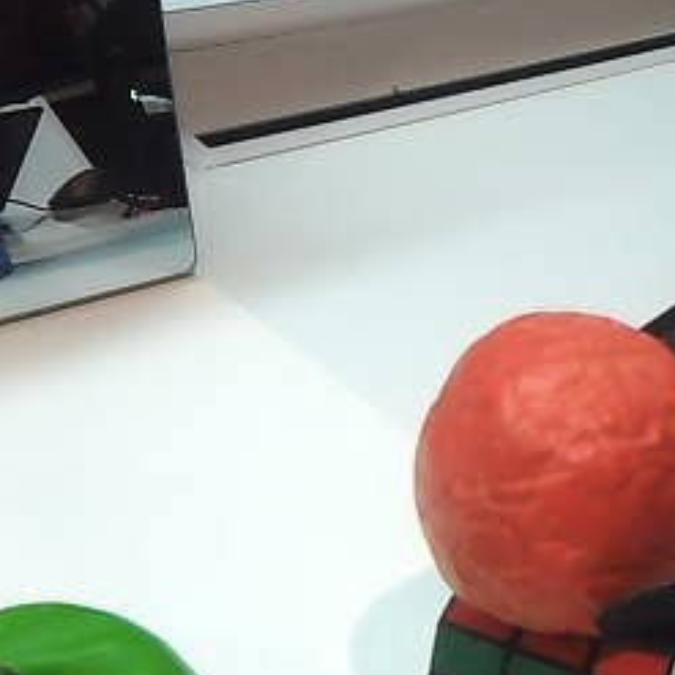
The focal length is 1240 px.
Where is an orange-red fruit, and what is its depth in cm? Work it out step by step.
Location: (572, 476)
Opposite edges: (569, 312), (569, 632)
Span in pixels = 632 − 312 = 320 px
True span ≈ 7.2 cm
Depth = focal length × true span ÷ span in pixels = 1240 × 7.2 ÷ 320 = 27.9 cm
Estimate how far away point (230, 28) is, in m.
0.669
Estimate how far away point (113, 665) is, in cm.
26.0
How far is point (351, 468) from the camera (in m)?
0.422
